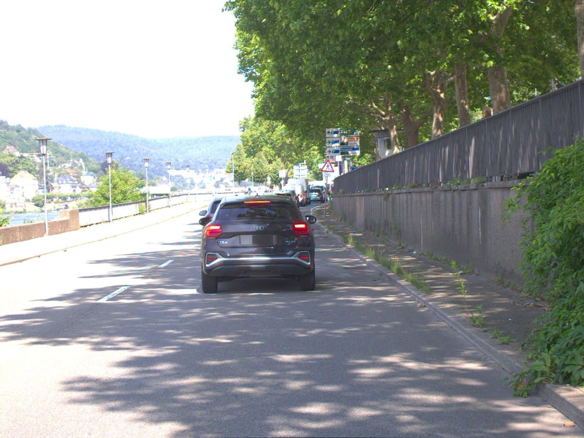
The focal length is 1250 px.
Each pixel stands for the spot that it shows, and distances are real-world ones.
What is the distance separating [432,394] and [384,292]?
950cm

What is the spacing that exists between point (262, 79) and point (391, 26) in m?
43.8

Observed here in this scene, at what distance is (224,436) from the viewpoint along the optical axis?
801 cm

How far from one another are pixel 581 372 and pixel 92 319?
8.58 metres

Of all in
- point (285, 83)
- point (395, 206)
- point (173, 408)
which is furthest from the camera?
point (285, 83)

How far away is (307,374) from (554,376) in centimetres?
262

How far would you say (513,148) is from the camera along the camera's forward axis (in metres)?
18.0

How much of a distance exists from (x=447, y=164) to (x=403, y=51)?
10393 millimetres

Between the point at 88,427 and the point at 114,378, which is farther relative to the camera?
the point at 114,378

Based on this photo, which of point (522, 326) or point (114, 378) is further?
point (522, 326)

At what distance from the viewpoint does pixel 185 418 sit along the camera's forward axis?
858cm

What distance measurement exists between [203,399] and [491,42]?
28601mm

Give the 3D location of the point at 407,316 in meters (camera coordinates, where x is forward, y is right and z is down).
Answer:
(15.33, 1.42, 1.19)

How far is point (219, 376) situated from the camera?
10667mm

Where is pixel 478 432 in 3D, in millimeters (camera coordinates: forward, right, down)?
(8016, 1195, 1361)

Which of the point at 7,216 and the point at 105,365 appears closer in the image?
the point at 105,365

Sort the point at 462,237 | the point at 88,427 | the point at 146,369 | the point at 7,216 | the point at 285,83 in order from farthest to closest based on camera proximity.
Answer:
the point at 285,83 → the point at 7,216 → the point at 462,237 → the point at 146,369 → the point at 88,427

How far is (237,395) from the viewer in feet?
31.1

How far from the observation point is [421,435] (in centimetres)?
796

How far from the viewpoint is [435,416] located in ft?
28.1

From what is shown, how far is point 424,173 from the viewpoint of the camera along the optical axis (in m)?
30.2

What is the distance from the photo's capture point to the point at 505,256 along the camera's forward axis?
59.1 feet

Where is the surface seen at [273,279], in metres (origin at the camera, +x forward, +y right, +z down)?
(18.91, -0.28, 0.90)
